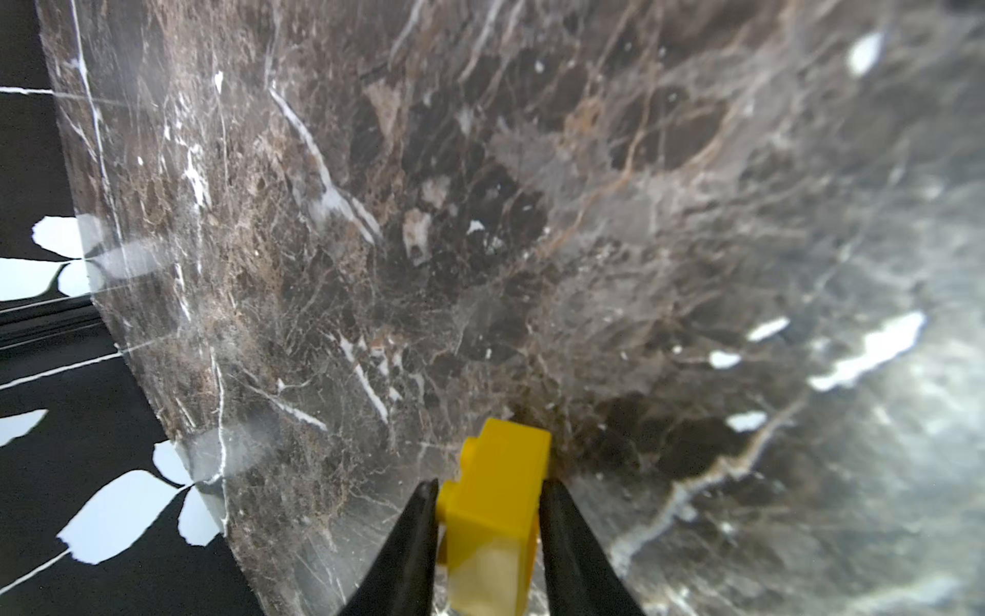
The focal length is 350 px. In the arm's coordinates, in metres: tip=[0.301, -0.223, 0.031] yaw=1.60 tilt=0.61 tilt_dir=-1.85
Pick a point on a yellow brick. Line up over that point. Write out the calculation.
Yellow brick: at (495, 511)
Spot straight below the gripper: (484, 494)
Error right in the picture ≈ 0.009 m
Error up in the picture ≈ 0.009 m (as if seen from straight overhead; perspective puts the point's pixel below the landing spot)
Picture right, in the arm's axes = (cos(yaw), sin(yaw)) = (cos(1.60), sin(1.60)) = (-0.029, 1.000)
Picture up, in the arm's axes = (-sin(yaw), cos(yaw)) = (-1.000, -0.029)
Move = error right × picture right + error up × picture up = 0.009 × (-0.029, 1.000) + 0.009 × (-1.000, -0.029) = (-0.009, 0.009) m
New position = tip + move = (0.301, -0.223) + (-0.009, 0.009) = (0.292, -0.214) m
Length of the move = √((-0.009)² + 0.009²) = 0.013 m
Lined up to begin with (within 0.02 m)? 0.013 < 0.02, so yes
